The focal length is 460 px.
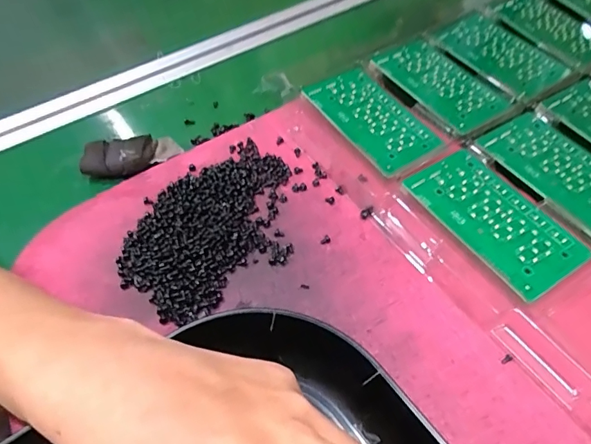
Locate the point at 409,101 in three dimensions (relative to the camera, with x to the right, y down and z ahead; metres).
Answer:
(0.088, -0.093, 0.359)

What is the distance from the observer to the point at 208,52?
444mm

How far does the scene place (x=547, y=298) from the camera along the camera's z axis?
0.857 ft

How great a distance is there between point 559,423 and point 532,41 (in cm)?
31.8

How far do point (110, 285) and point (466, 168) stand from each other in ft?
0.80

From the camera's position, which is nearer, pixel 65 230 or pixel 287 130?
pixel 65 230

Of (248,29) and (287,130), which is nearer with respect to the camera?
(287,130)

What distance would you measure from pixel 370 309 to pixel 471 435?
8.0cm

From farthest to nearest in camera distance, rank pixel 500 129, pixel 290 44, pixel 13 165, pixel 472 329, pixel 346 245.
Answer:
pixel 290 44
pixel 13 165
pixel 500 129
pixel 346 245
pixel 472 329

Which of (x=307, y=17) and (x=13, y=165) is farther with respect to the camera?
(x=307, y=17)

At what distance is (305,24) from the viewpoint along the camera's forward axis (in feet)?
1.54

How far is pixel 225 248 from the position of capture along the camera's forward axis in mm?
289

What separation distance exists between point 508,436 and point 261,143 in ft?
0.79

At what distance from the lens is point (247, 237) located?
0.971 ft

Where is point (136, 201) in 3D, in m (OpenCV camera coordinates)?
(-0.111, -0.015, 0.322)

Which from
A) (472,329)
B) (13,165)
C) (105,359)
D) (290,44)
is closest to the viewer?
(105,359)

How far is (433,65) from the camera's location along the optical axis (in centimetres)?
38.2

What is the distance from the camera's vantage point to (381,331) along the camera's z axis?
26.0cm

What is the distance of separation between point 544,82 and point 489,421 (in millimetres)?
272

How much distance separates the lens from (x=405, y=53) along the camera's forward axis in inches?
15.28

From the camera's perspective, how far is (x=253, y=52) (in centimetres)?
43.6

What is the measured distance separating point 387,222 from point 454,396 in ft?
0.36

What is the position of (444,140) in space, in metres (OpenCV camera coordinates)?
(0.107, -0.059, 0.335)
